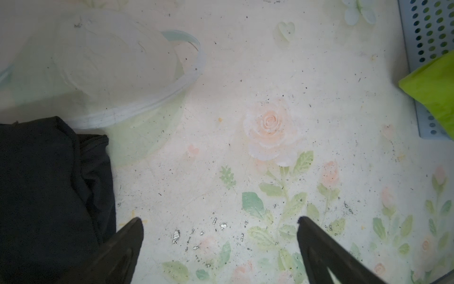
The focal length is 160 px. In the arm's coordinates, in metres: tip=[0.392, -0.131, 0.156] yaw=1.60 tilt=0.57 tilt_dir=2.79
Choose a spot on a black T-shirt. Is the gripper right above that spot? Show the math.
Black T-shirt: pixel (49, 196)
Going straight down, the gripper lands at: (196, 180)
Gap right in the picture ≈ -0.151 m
Gap up in the picture ≈ -0.002 m
Picture right, in the arm's axes = (cos(yaw), sin(yaw)) = (cos(1.60), sin(1.60)) = (-0.029, 1.000)
Picture up, in the arm's axes = (-sin(yaw), cos(yaw)) = (-1.000, -0.029)
Move = gap right × picture right + gap up × picture up = -0.151 × (-0.029, 1.000) + (-0.002) × (-1.000, -0.029) = (0.006, -0.151) m
Target = tip + move = (0.392, -0.131) + (0.006, -0.151) = (0.398, -0.282) m
Distance to move = √(0.006² + (-0.151)²) = 0.151 m
Lined up (within 0.02 m)? 0.151 ≥ 0.02, so no
